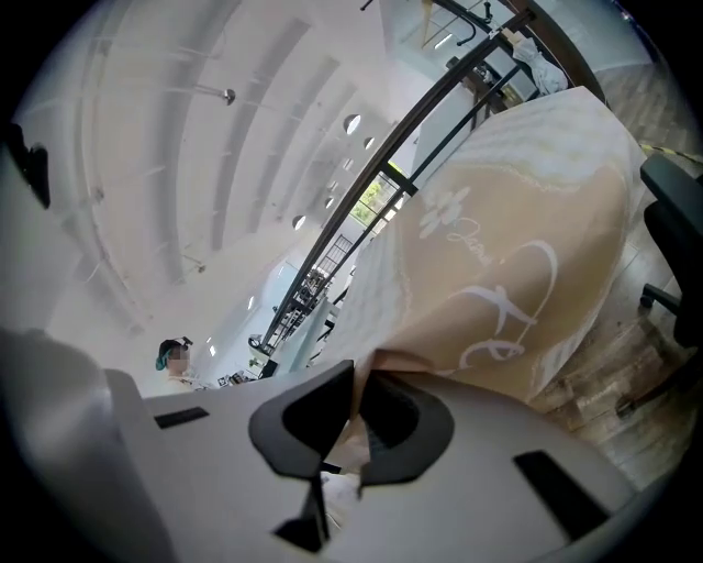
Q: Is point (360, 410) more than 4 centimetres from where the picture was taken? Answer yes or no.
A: yes
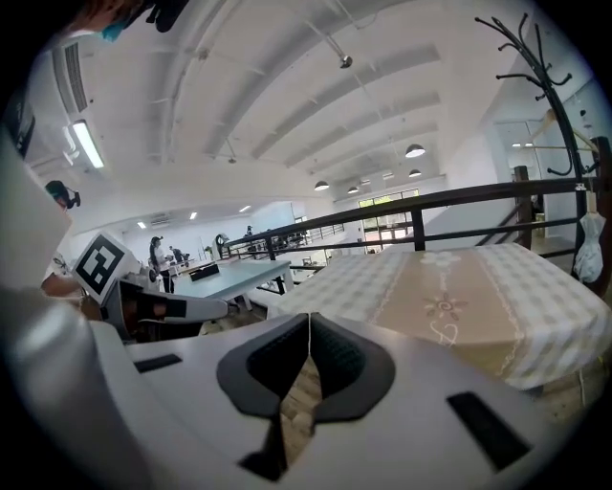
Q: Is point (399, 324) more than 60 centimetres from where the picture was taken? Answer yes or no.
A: no
